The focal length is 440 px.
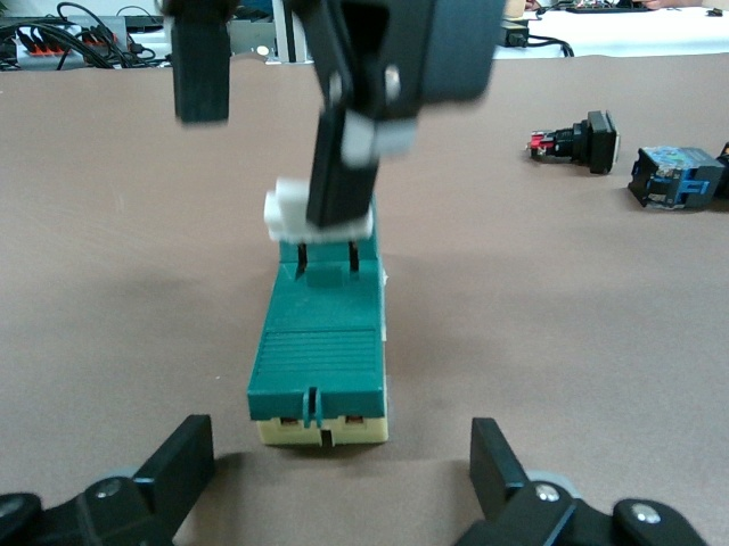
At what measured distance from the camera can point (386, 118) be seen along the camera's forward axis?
129 mm

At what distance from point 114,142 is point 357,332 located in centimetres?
36.6

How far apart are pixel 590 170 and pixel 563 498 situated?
288 millimetres

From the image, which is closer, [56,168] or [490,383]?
[490,383]

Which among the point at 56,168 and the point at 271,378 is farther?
the point at 56,168

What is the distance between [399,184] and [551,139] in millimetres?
129

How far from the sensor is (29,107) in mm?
494

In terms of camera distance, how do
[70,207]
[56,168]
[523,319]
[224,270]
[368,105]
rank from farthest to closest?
[56,168]
[70,207]
[224,270]
[523,319]
[368,105]

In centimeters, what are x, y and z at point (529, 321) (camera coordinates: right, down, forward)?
(7.4, 2.0, 20.3)

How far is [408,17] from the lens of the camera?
0.379 feet

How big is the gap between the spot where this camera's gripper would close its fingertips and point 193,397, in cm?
6.0

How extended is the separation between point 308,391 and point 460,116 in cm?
38.4

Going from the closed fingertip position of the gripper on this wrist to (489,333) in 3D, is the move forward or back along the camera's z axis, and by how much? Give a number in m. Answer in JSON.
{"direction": "forward", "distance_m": 0.032}

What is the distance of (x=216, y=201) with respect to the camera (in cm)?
30.3

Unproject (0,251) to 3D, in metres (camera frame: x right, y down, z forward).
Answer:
(-0.215, -0.015, 0.256)

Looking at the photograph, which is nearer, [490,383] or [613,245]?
[490,383]

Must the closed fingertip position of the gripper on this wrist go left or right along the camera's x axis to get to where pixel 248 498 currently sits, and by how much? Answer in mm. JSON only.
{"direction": "left", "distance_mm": 27}

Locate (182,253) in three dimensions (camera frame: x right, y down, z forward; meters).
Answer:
(-0.106, -0.014, 0.253)

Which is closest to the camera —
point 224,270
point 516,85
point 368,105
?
point 368,105

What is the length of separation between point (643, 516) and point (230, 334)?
16.2 cm

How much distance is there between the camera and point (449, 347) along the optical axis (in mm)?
190

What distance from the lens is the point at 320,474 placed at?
0.474ft

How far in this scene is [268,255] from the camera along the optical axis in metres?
0.25

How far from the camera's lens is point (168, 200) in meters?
0.31

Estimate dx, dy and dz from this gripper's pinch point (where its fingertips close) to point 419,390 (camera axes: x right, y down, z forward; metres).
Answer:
(0.030, -0.018, 0.007)

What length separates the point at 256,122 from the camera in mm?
441

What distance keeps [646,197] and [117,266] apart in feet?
1.07
